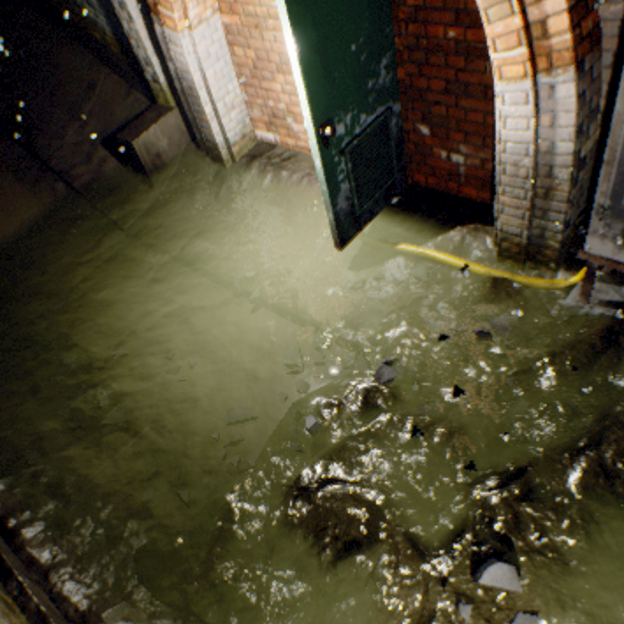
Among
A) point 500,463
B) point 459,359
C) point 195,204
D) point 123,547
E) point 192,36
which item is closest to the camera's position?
point 500,463

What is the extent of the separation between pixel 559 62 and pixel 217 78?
140 inches

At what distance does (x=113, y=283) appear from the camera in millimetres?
6432

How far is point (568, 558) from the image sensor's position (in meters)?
3.10

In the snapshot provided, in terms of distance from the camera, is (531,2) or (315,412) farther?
(315,412)

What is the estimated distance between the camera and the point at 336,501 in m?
3.40

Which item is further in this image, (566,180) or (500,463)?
(566,180)

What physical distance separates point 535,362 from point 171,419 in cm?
303

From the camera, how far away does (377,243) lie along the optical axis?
5302mm

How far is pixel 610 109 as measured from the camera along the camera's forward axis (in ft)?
12.6

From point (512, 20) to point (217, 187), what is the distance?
12.7 feet

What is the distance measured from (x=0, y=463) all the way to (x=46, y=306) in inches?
92.2

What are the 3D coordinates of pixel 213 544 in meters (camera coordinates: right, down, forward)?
(-0.67, 1.59, 3.59)

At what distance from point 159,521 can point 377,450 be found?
5.76 ft

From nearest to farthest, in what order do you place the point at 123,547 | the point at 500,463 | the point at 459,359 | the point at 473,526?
1. the point at 473,526
2. the point at 500,463
3. the point at 123,547
4. the point at 459,359

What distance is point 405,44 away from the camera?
15.5 feet

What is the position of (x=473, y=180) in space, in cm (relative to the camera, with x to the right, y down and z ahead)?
(135, -106, 510)

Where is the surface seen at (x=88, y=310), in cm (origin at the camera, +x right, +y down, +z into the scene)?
(-249, 2, 622)

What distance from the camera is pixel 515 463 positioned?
356 centimetres

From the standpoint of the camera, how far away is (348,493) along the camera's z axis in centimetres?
349

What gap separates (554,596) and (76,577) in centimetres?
307

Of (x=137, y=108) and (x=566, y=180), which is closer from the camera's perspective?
(x=566, y=180)

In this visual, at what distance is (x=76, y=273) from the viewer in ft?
21.8
